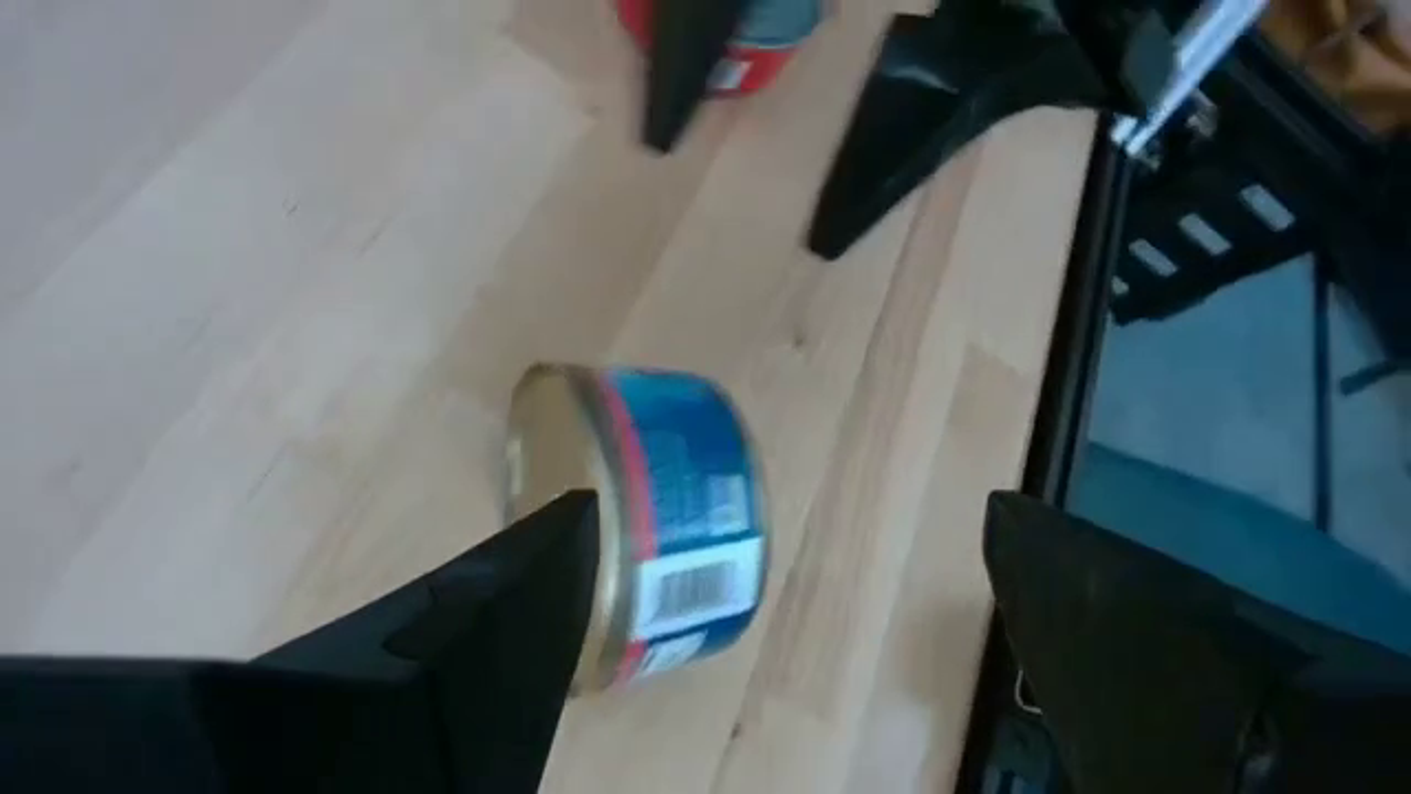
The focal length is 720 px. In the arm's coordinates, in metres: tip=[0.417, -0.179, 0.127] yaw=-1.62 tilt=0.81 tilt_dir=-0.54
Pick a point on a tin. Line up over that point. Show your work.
Tin: pixel (633, 433)
Spot straight below the gripper: (659, 563)
Offset right in the picture: about -0.007 m
Offset up in the picture: about 0.028 m
Picture right, in the arm's axes = (cos(yaw), sin(yaw)) = (cos(-1.62), sin(-1.62)) = (-0.049, -0.999)
Picture up, in the arm's axes = (-sin(yaw), cos(yaw)) = (0.999, -0.049)
Move = offset right * picture right + offset up * picture up = -0.007 * (-0.049, -0.999) + 0.028 * (0.999, -0.049) = (0.028, 0.006) m
Goal = tip + move = (0.417, -0.179) + (0.028, 0.006) = (0.445, -0.173) m
Length of the move = sqrt(0.028^2 + 0.006^2) = 0.029 m
Already lined up (within 0.02 m)? 0.029 >= 0.02, so no
